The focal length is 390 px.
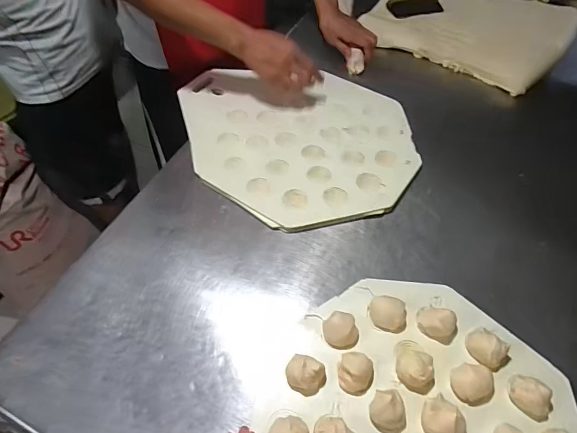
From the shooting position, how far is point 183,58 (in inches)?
35.31

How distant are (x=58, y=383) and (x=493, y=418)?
1.819 ft

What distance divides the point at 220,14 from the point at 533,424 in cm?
79.8

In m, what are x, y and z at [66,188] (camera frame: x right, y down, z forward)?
(-0.697, -0.088, 1.237)

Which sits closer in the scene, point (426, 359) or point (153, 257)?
point (426, 359)

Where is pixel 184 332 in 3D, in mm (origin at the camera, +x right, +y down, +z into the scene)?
(-146, 164, 552)

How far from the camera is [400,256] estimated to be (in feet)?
2.04

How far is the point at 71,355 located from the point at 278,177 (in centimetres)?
41.6

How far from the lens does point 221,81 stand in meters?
0.88

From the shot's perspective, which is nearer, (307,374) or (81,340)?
(307,374)

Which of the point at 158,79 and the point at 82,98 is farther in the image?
the point at 82,98

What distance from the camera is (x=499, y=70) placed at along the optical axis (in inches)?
35.69

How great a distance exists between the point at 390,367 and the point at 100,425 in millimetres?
376

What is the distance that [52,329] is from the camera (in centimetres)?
55.4

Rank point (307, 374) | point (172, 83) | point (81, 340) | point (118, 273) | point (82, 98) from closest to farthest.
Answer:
point (307, 374), point (81, 340), point (118, 273), point (172, 83), point (82, 98)

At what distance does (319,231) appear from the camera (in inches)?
25.44

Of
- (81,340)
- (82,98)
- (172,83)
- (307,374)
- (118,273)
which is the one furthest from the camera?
(82,98)

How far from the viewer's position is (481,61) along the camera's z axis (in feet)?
3.05

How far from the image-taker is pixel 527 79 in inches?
34.67

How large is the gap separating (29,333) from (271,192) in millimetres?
413

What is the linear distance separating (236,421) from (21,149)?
107.2cm

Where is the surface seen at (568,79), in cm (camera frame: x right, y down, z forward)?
(72.4, -35.3, 98.6)

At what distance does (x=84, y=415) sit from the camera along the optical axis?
0.50 metres
